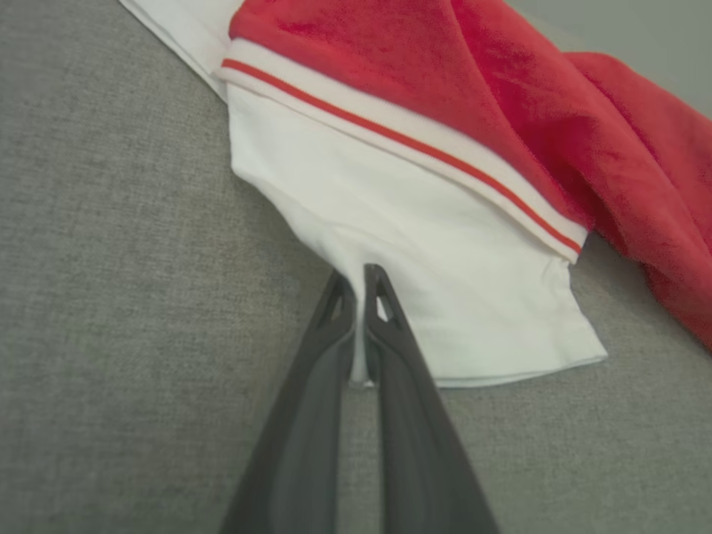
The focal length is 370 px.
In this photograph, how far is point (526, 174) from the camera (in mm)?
145

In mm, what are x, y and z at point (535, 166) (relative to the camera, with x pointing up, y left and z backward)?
(40, -71, -144)

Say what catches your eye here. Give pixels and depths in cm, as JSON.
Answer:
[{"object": "white sleeve", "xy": [450, 282], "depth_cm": 13.7}]

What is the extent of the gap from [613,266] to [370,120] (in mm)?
136

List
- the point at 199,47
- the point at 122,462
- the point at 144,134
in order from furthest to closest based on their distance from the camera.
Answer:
the point at 199,47, the point at 144,134, the point at 122,462

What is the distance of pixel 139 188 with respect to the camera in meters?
0.110

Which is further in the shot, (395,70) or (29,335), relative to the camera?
(395,70)

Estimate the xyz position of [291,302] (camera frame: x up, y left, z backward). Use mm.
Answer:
(-11, 20, -114)

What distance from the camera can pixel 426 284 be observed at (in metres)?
0.130

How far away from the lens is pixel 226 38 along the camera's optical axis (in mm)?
144

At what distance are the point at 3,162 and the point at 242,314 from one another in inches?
3.26

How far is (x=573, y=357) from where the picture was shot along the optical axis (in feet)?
0.459

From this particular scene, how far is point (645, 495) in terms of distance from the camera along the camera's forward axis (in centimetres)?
14.0

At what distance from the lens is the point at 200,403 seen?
9.6cm

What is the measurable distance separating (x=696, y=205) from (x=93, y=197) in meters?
0.258

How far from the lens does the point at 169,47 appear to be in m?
0.136

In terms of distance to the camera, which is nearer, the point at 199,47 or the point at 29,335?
the point at 29,335

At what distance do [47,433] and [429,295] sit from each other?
0.114 m
